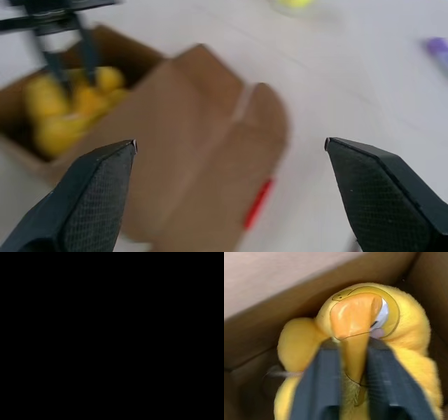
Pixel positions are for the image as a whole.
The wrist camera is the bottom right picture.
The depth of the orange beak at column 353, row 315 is 8.9 centimetres.
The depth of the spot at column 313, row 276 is 9.5 centimetres.
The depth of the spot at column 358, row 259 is 9.9 centimetres.
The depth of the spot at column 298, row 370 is 10.0 centimetres.
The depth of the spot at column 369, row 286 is 10.5 centimetres.
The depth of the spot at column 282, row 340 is 10.4 centimetres.
